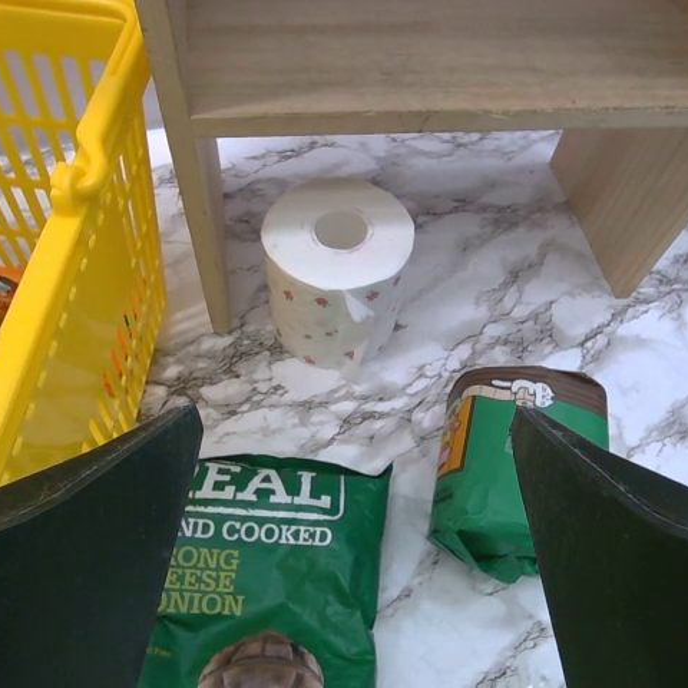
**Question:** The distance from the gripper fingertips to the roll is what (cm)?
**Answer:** 28.9 cm

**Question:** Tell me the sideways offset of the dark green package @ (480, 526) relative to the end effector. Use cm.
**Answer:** 6.6 cm right

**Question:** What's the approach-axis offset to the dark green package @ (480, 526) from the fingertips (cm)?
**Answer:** 5.0 cm

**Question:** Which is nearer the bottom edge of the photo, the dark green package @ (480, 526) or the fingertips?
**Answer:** the dark green package @ (480, 526)

